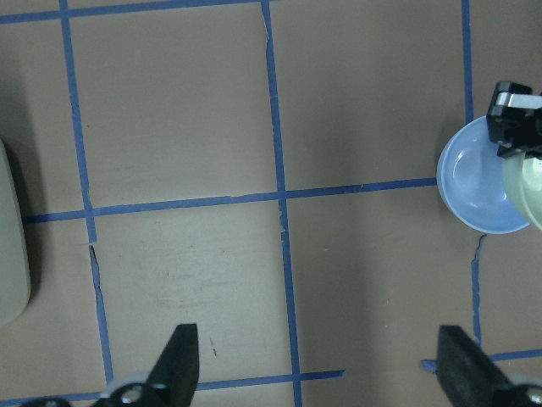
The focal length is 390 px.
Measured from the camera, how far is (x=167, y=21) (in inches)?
18.81

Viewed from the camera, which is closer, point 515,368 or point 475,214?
point 475,214

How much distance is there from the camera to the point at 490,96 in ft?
1.605

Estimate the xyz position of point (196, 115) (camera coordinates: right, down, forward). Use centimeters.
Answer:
(-9.5, -11.1, 48.8)

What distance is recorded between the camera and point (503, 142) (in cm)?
35.4

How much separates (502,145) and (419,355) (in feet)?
0.985

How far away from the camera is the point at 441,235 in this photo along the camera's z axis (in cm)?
50.5

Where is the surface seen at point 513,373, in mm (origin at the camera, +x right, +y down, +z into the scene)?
(320, 224, 520)

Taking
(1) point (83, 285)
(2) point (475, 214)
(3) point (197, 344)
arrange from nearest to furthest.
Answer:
(3) point (197, 344)
(2) point (475, 214)
(1) point (83, 285)

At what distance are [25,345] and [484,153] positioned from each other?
0.631m

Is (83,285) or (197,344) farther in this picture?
(83,285)

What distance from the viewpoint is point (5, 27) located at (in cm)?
47.6

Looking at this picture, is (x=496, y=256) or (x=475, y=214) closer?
(x=475, y=214)

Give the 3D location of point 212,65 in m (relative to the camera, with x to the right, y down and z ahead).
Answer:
(-0.075, -0.171, 0.483)

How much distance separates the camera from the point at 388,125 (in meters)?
0.492

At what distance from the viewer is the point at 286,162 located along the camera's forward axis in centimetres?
49.5

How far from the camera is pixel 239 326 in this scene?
1.683ft

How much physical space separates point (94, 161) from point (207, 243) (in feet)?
0.574

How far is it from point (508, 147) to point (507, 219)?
0.473 ft

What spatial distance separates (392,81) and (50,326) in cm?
53.8

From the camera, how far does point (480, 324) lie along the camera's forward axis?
516mm

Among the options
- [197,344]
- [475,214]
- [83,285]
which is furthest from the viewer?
[83,285]

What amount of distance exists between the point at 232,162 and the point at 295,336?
240mm
